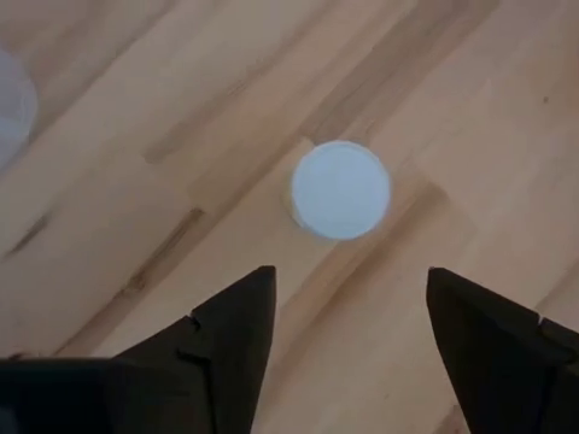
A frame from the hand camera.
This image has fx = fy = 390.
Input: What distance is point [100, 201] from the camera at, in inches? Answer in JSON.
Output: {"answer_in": 6.1}
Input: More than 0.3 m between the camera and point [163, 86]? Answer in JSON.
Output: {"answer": false}
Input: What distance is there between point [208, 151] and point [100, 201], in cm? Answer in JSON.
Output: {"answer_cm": 4.5}
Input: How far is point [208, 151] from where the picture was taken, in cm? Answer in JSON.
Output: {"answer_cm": 15.9}
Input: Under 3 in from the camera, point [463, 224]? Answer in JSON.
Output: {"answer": false}
